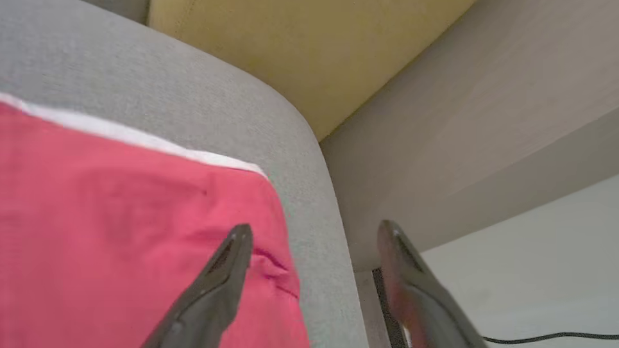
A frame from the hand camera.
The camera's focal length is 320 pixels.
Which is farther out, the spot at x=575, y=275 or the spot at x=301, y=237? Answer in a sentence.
Depth comparison of the spot at x=575, y=275 and the spot at x=301, y=237: the farther is the spot at x=575, y=275.

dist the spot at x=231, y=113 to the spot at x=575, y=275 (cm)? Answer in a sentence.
The 3D distance between the spot at x=231, y=113 and the spot at x=575, y=275 comes to 58.1 cm.

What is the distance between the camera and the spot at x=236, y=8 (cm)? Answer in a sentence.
Seen from the camera, the spot at x=236, y=8 lies at a depth of 33.6 cm.

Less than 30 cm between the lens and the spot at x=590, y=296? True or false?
False.

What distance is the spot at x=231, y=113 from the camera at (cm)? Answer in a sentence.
Seen from the camera, the spot at x=231, y=113 lies at a depth of 27.8 cm.

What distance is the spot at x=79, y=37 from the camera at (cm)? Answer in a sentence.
The range from the camera to the spot at x=79, y=37 is 22.3 cm.

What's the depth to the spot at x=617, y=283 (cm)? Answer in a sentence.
Looking through the camera, the spot at x=617, y=283 is about 44.4 cm away.

